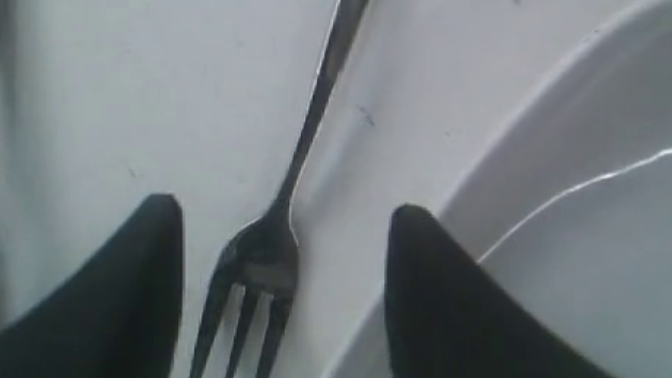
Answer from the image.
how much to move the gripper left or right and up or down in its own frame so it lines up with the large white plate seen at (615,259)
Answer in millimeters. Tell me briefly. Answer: Go 91 mm to the right and 39 mm down.
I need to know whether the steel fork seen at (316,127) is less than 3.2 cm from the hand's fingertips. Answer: no
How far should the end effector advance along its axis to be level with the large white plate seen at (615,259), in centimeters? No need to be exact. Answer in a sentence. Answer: The forward offset of the large white plate seen at (615,259) from the gripper's fingertips along the approach axis is 7 cm.
